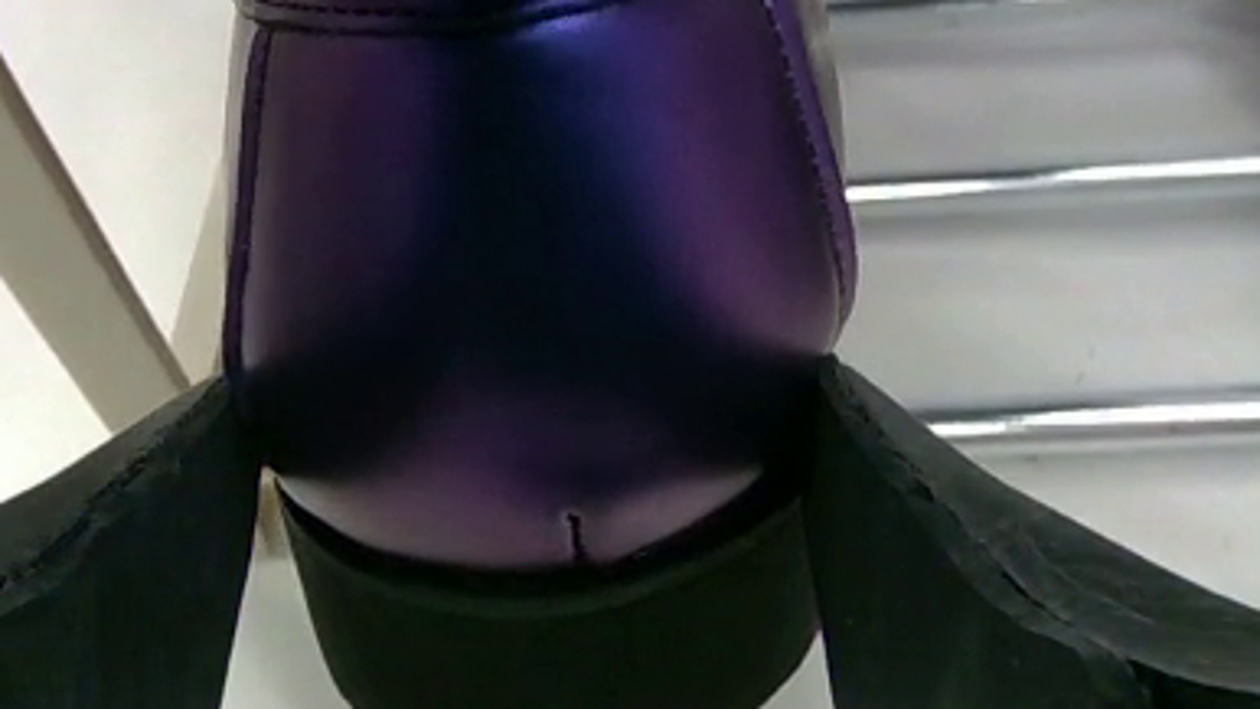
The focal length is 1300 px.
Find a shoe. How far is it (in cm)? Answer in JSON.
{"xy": [543, 259], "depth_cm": 11.5}
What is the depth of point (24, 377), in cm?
28.9
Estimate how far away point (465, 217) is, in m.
0.114
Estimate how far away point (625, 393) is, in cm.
12.0
